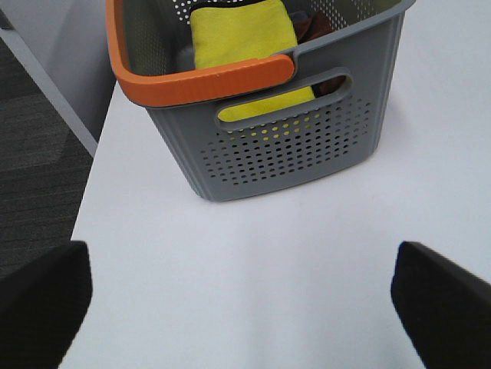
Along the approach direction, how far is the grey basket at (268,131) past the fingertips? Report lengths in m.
0.238 metres

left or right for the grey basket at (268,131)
right

